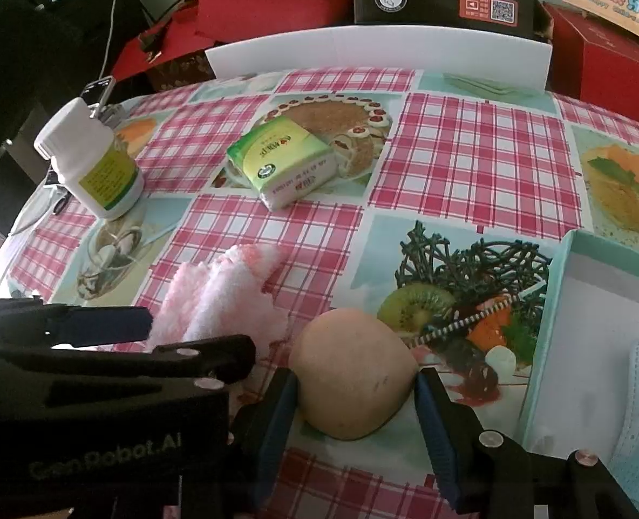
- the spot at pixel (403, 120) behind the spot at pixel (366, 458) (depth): 10.4 cm
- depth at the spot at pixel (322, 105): 24.0 cm
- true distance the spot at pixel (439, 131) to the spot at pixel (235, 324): 17.2 cm
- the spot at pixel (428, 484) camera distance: 9.5 cm
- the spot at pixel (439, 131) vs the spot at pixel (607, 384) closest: the spot at pixel (607, 384)
